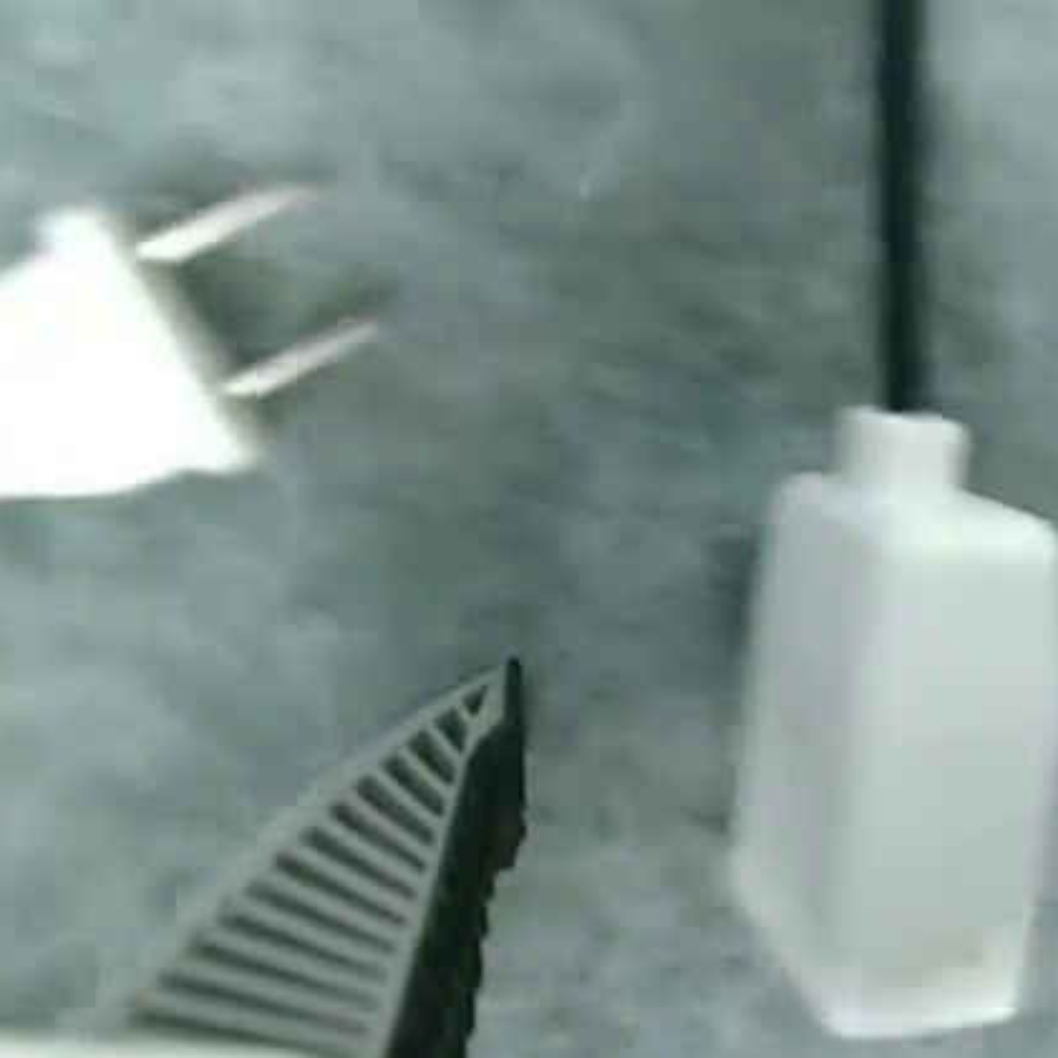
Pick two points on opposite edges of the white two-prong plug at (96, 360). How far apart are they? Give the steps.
Actual span ≈ 2.5 cm
Edges: (65, 213), (124, 489)
Apparent span = sqrt((124 - 65)^2 + (489 - 213)^2) = 282 px
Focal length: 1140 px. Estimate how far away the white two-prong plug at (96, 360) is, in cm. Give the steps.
Distance from the camera = focal length * actual span / apparent span = 1140 * 2.5 / 282 = 10.1 cm
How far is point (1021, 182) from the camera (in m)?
0.124
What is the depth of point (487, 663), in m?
0.119
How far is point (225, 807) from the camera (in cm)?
11.6
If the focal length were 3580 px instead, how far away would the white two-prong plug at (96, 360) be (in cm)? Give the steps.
Distance from the camera = focal length * actual span / apparent span = 3580 * 2.5 / 282 = 31.7 cm
